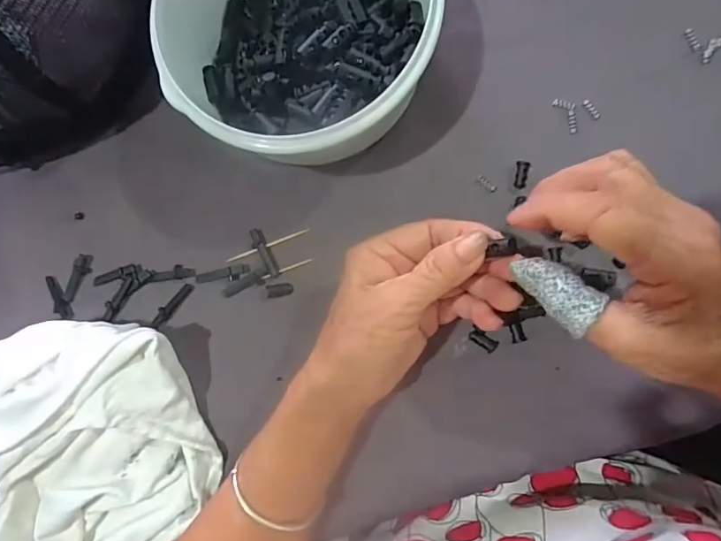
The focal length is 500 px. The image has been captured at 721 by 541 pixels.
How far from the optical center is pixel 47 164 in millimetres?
360

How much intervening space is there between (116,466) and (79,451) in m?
0.025

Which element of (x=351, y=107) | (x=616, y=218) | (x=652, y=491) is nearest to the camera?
(x=616, y=218)

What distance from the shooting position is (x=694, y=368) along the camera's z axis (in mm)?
225

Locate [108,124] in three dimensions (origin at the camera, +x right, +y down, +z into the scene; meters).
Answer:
(-0.184, -0.107, 0.356)

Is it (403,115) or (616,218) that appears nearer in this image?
(616,218)

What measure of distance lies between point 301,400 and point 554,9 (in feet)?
1.075

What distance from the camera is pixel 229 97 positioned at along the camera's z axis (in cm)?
32.8

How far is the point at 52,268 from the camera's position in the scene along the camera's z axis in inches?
13.94

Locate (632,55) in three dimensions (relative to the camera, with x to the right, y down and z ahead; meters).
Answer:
(0.183, -0.146, 0.347)

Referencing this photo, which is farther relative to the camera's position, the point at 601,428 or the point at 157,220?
the point at 157,220

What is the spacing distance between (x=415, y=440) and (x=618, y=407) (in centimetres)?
12.2

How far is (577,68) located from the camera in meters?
0.374

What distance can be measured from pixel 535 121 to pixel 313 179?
187mm

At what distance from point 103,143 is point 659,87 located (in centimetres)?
38.6

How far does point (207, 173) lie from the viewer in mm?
347

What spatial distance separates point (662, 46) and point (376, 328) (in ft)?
0.874

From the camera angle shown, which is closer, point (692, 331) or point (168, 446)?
point (692, 331)

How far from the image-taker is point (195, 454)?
32.4 cm

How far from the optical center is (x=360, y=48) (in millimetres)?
283

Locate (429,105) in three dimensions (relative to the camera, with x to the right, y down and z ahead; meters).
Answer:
(0.045, -0.109, 0.332)

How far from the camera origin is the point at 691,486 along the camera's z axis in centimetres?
34.1

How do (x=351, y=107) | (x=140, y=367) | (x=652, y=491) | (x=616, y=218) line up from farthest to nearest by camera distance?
(x=652, y=491)
(x=140, y=367)
(x=351, y=107)
(x=616, y=218)
